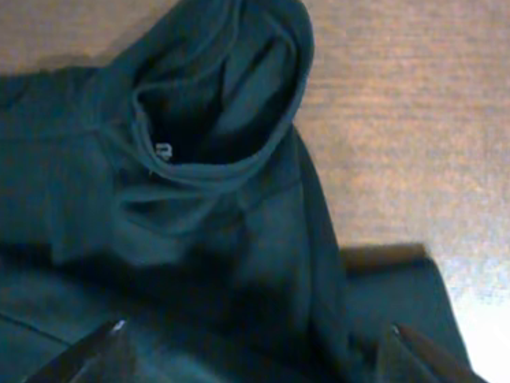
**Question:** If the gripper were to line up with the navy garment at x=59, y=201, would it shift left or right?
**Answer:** Left.

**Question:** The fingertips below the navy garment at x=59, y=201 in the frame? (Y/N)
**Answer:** Y.

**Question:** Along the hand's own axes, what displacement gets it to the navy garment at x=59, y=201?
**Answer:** 126 millimetres to the left, 58 millimetres down, 180 millimetres forward.

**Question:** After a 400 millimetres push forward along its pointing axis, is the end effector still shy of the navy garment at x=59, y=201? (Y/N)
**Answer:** N.

